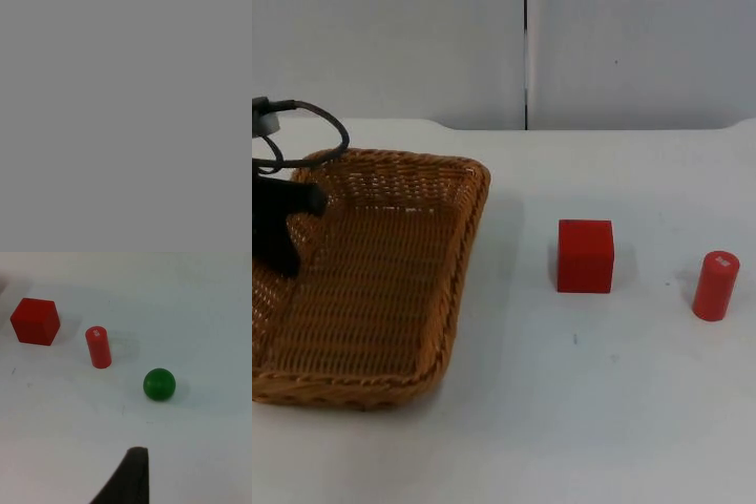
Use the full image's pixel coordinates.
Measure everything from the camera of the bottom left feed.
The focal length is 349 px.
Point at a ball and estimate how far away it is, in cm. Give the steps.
Position in the image: (159, 384)
Edges: (143, 384), (176, 384)
Span in the image = 176 - 143 = 33 px
Real span: about 4.3 cm
Depth = focal length * real span / span in the image = 349 * 4.3 / 33 = 45.5 cm
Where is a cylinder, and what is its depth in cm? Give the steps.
Position in the image: (98, 347)
Edges: (88, 349), (109, 344)
Span in the image = sqrt((109 - 88)^2 + (349 - 344)^2) = 22 px
Real span: about 3.0 cm
Depth = focal length * real span / span in the image = 349 * 3.0 / 22 = 47.6 cm
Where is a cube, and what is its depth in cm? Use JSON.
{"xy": [35, 322], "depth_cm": 50.4}
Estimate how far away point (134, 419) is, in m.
0.454
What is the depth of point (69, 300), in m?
0.611
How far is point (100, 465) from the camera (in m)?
0.412
